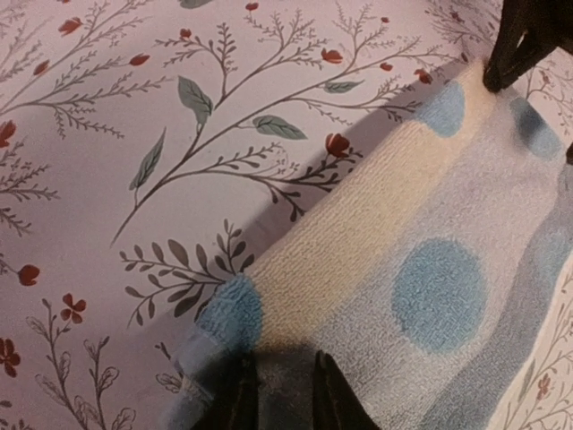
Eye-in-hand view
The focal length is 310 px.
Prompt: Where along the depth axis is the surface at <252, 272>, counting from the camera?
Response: Close to 8.9 centimetres.

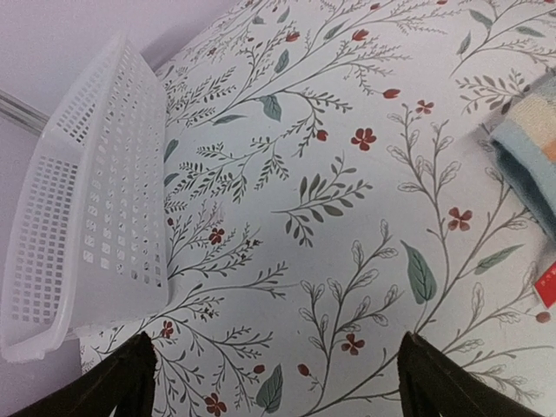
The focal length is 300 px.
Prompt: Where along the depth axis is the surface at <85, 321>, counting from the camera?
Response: Close to 14.0 centimetres.

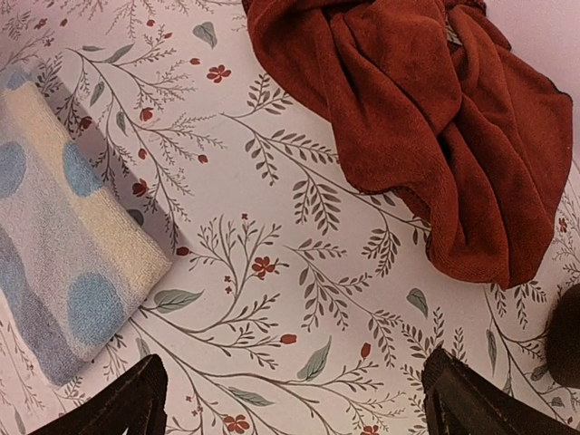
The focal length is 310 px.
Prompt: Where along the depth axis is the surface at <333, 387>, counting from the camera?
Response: Close to 17.5 centimetres.

